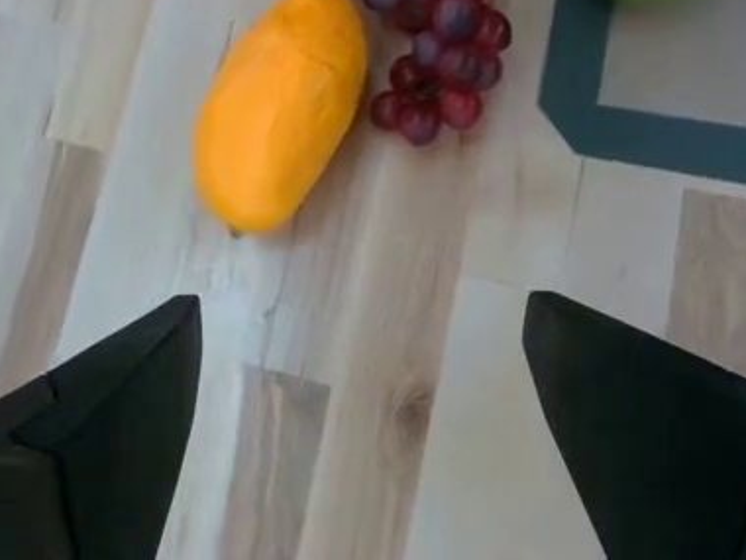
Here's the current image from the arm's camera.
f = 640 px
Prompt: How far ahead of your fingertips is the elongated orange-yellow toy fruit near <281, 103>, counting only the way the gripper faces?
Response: Around 0.161 m.

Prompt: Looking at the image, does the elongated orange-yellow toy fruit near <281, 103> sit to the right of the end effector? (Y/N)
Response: N.

